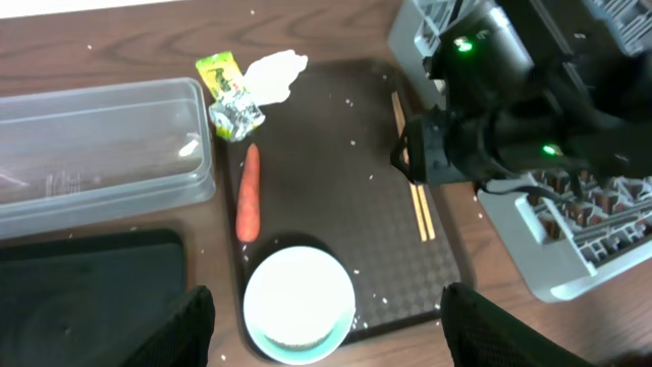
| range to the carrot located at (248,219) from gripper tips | 0.325 m. |
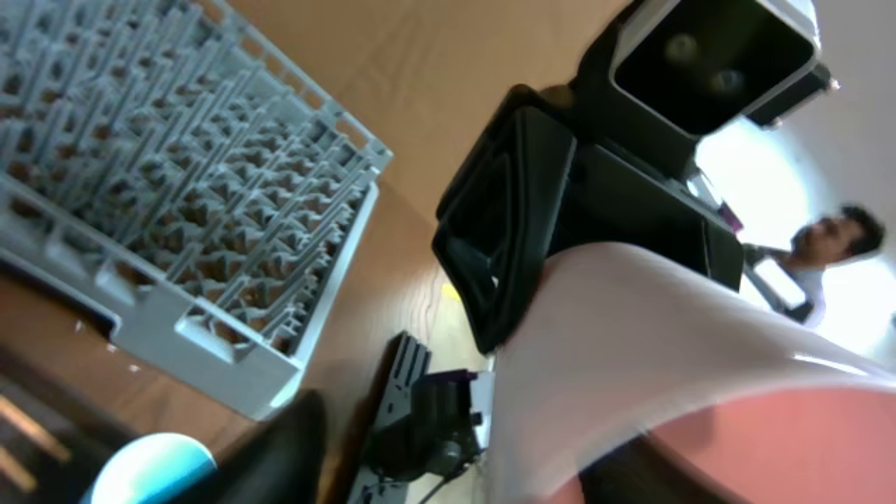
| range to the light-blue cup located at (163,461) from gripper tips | 0.328 m. |
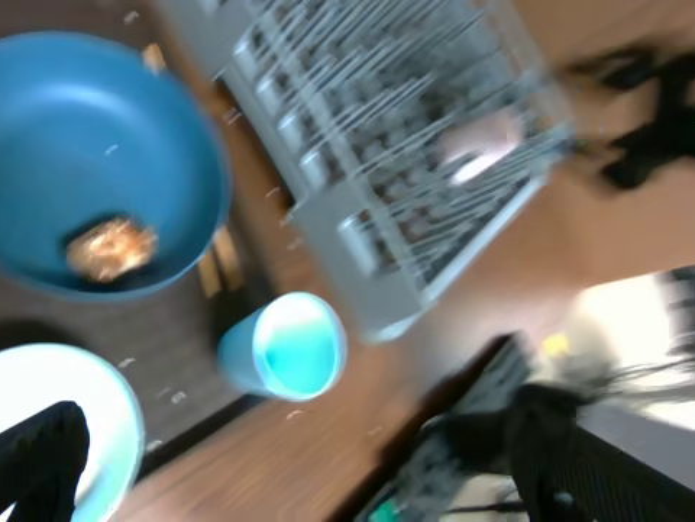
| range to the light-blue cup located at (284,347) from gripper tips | 0.307 m. |
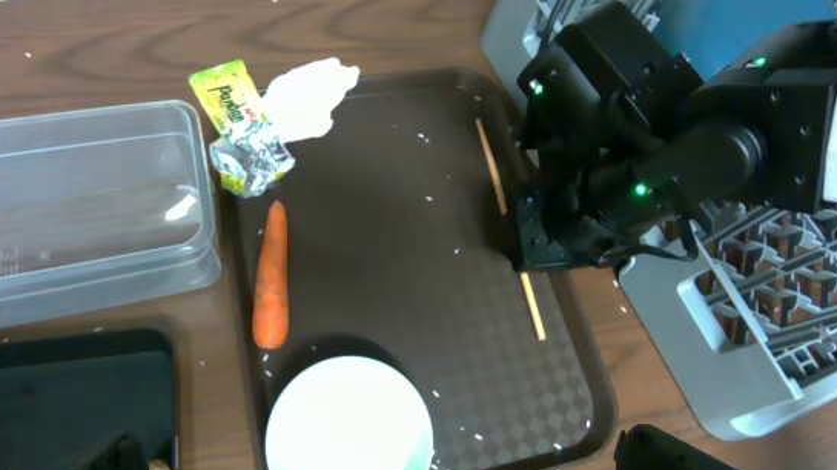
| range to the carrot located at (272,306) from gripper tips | 0.324 m. |
